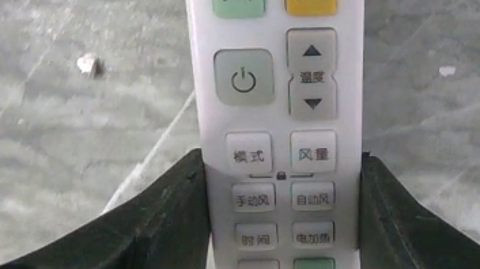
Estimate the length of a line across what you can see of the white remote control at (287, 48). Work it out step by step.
Physical size ≈ 3.4 cm
Edges: (192, 48), (362, 48)
Size in pixels = 362 - 192 = 170 px
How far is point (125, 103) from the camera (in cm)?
16.8
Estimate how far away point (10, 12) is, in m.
0.158
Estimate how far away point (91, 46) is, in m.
0.161
